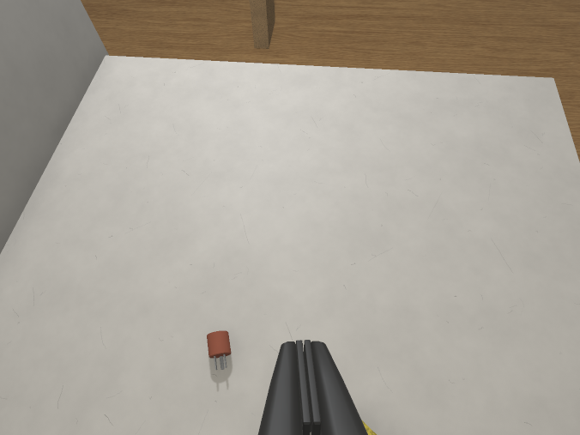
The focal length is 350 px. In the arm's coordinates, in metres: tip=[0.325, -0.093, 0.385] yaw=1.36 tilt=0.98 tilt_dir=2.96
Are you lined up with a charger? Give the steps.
Charger: pixel (219, 347)
Going straight down, the gripper lands at: (295, 388)
Error right in the image ≈ -0.096 m
Error up in the image ≈ 0.051 m
Image right, in the arm's axes = (cos(yaw), sin(yaw)) = (cos(1.36), sin(1.36)) = (0.209, 0.978)
Image up, in the arm's axes = (-sin(yaw), cos(yaw)) = (-0.978, 0.209)
Move = error right * image right + error up * image up = -0.096 * (0.209, 0.978) + 0.051 * (-0.978, 0.209) = (-0.070, -0.083) m
Target = tip + move = (0.325, -0.093) + (-0.070, -0.083) = (0.255, -0.176) m
Length of the move = sqrt((-0.070)^2 + (-0.083)^2) = 0.109 m
Lined up (within 0.02 m)? 0.109 >= 0.02, so no
